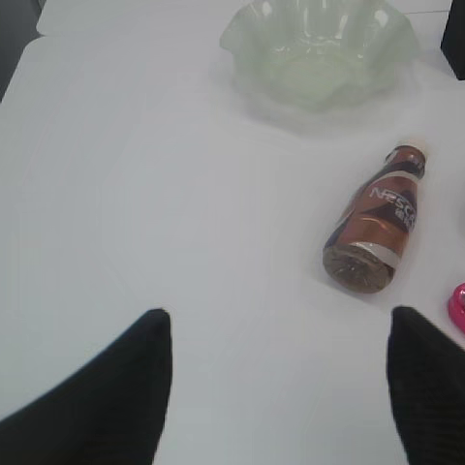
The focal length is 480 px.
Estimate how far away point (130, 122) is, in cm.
53.5
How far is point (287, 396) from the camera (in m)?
0.344
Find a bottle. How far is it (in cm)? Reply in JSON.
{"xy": [363, 251], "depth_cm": 35.1}
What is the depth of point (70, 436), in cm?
6.8
